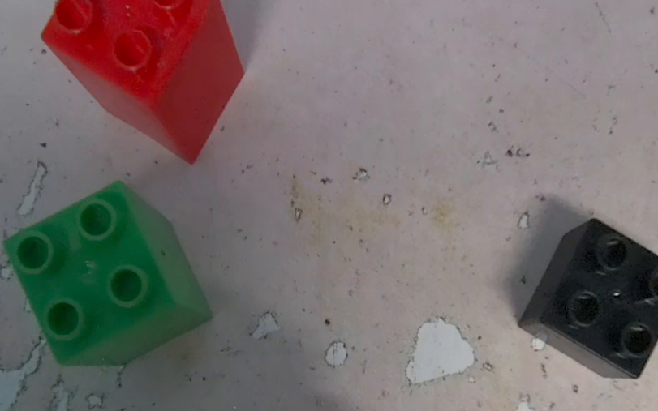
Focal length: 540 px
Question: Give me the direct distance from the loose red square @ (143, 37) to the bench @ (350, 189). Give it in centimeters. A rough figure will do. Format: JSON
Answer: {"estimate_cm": 7}

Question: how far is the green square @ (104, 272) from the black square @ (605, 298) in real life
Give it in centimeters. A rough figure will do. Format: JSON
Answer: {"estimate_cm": 13}

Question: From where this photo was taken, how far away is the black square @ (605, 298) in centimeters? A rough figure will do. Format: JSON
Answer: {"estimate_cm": 14}

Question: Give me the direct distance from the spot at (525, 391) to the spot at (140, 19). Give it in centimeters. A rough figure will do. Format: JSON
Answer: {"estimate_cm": 14}

